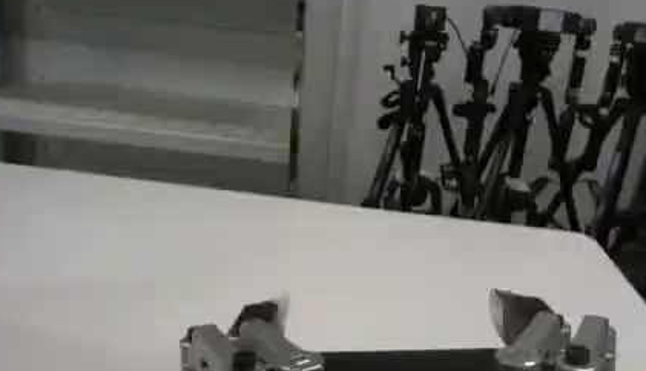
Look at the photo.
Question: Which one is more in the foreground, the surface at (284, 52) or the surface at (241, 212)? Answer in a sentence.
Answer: From the camera's viewpoint, the closer of the surface at (284, 52) and the surface at (241, 212) is the surface at (241, 212).

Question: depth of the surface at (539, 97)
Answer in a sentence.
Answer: Measured from the camera, the surface at (539, 97) is 46.6 inches away.

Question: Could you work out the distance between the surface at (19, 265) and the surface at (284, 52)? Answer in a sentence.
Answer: distance from the surface at (19, 265) to the surface at (284, 52) is roughly 42.2 inches

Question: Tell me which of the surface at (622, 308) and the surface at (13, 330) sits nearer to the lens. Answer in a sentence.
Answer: Looking at the surface at (622, 308) and the surface at (13, 330), the camera sits closer to the surface at (13, 330).

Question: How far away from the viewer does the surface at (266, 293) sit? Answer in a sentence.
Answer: The estimated depth of the surface at (266, 293) from the camera is 18.6 inches.

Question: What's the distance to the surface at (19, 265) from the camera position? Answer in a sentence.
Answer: Seen from the camera, the surface at (19, 265) lies at a depth of 19.6 inches.

